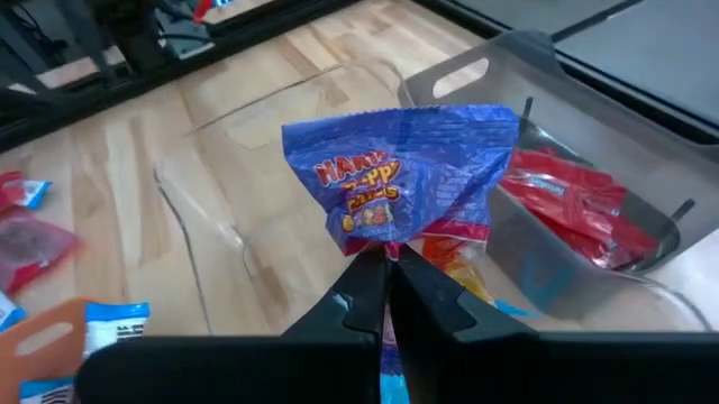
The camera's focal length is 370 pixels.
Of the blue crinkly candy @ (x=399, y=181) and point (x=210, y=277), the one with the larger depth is point (x=210, y=277).
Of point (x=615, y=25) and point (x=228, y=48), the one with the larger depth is point (x=615, y=25).
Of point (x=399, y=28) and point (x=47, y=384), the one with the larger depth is point (x=399, y=28).
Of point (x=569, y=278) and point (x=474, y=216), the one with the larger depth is point (x=569, y=278).
